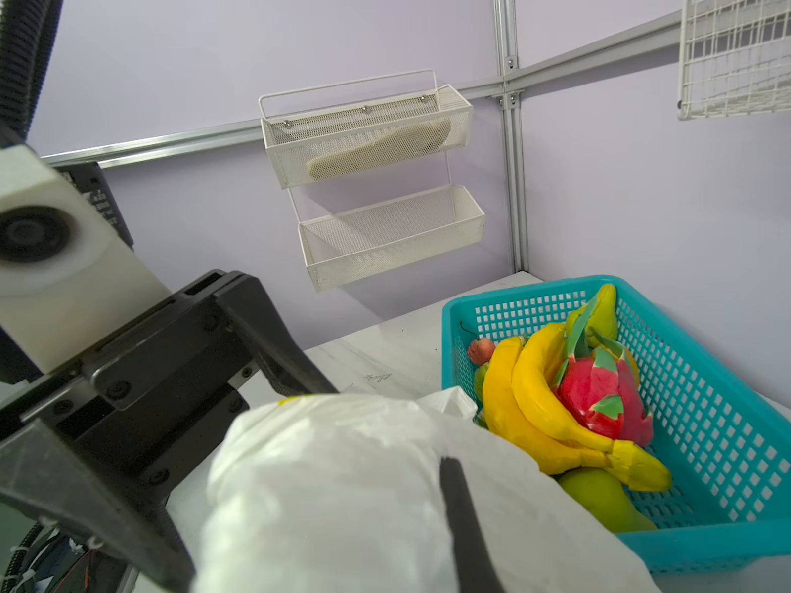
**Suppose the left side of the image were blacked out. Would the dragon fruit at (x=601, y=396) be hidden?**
no

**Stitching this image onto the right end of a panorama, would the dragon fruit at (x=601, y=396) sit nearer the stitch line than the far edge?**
no

